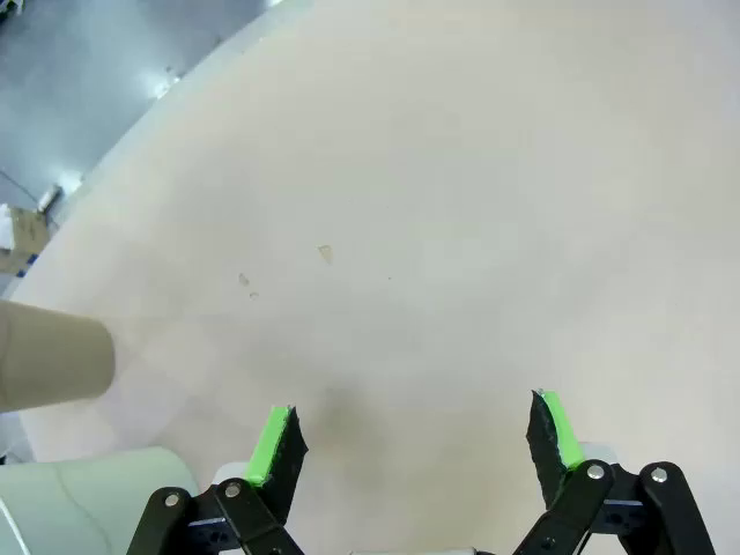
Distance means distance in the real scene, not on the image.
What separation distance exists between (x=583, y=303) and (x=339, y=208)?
0.161 m

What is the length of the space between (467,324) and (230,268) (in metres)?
0.159

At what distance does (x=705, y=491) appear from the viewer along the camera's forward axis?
195mm

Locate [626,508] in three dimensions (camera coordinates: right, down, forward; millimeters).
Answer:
(60, 51, 81)

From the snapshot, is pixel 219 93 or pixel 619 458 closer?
pixel 619 458

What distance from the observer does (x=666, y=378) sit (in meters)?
0.211

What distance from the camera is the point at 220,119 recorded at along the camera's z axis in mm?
287

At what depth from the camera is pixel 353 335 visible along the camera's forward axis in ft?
0.822

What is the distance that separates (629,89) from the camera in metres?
0.231

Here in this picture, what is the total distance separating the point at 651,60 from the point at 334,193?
0.258 m

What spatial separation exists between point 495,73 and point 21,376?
0.368 metres

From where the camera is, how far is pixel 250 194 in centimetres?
27.4

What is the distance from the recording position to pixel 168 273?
28.1 centimetres

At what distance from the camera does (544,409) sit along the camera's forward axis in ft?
0.400

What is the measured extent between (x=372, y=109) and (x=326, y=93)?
38 millimetres

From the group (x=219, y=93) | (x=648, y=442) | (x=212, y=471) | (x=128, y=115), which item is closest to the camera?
(x=648, y=442)

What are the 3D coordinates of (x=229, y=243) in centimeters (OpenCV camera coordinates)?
(-10.3, -3.8, 27.3)

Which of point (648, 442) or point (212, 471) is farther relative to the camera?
point (212, 471)

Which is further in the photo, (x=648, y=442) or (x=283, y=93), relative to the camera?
(x=283, y=93)

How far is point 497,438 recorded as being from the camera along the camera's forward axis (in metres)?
0.228

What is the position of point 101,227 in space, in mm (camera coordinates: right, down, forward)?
(-239, -62, 301)

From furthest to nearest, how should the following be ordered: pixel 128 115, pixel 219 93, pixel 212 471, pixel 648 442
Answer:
pixel 128 115 > pixel 219 93 > pixel 212 471 > pixel 648 442

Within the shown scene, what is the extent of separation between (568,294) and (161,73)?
1.957 meters
